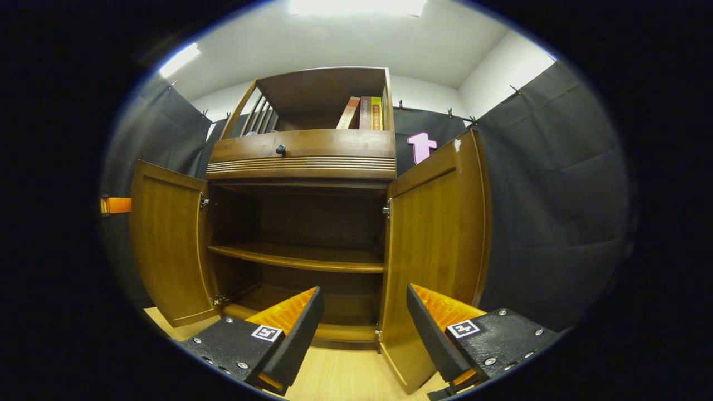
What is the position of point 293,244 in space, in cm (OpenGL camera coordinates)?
(-31.6, -21.7, -79.6)

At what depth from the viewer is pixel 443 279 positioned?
0.17 meters

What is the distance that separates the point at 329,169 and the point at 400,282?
1.077ft

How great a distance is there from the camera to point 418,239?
26.1 cm

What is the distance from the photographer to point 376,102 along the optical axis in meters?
0.65

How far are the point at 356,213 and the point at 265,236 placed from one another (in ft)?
1.56

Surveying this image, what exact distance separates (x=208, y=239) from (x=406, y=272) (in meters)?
0.59

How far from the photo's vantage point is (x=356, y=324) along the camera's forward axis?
0.50 metres

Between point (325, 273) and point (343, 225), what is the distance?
29.4cm

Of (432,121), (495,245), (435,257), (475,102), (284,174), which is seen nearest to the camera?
(435,257)

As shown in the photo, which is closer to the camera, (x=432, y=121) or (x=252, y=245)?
(x=252, y=245)

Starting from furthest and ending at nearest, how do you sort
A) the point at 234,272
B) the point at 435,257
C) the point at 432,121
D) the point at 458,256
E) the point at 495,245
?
the point at 432,121 → the point at 495,245 → the point at 234,272 → the point at 435,257 → the point at 458,256

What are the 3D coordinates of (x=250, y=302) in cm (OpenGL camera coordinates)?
(-45.2, -46.6, -53.5)

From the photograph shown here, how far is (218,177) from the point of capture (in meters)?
0.41

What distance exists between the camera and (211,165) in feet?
1.35

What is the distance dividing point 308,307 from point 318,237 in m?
0.72

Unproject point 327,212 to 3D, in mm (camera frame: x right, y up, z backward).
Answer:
(-148, -43, -821)

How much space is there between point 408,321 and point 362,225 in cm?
58.8

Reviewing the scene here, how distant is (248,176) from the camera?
412mm

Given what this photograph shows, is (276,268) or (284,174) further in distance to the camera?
(276,268)

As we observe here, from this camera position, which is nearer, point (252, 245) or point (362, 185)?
point (362, 185)

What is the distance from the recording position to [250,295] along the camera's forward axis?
60.7 centimetres

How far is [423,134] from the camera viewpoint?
1.05 m
